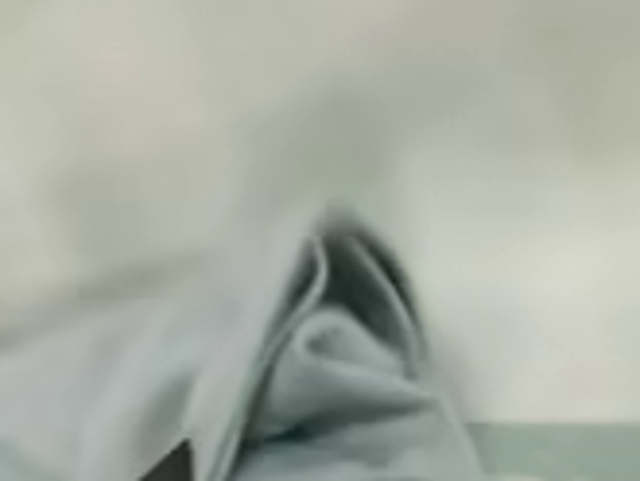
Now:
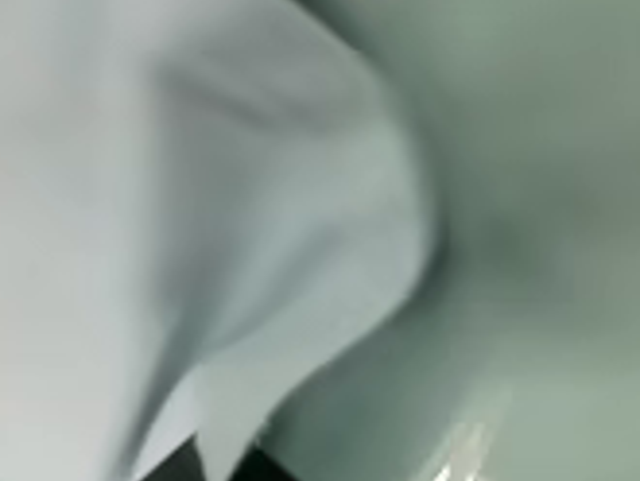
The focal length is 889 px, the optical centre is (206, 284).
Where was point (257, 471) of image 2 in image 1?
on the gripper
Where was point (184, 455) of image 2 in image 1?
on the gripper
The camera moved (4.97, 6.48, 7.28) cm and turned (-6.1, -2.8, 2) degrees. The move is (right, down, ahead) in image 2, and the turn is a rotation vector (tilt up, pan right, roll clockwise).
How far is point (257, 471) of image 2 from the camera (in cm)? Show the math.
Match in image 1: it moves with the camera, so can't triangulate
Depth by eye: about 16.8 cm
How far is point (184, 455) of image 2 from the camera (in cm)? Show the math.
Match in image 1: it moves with the camera, so can't triangulate
Depth by eye: about 17.7 cm
